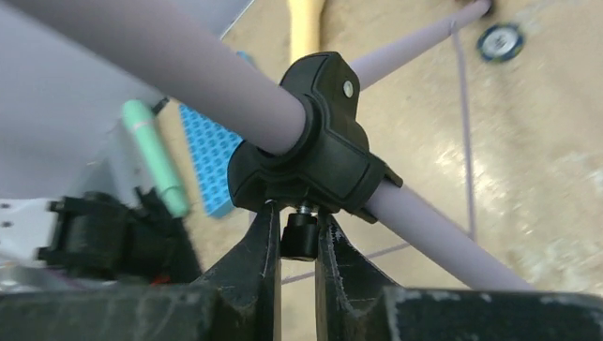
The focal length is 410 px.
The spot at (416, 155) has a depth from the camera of 37 centimeters.
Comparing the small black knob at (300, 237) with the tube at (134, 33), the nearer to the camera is the tube.
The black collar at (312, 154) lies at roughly 12 centimeters from the camera.
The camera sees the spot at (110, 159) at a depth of 67 centimeters.
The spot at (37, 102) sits 61 centimeters from the camera.
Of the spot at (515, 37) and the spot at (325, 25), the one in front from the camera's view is the spot at (515, 37).
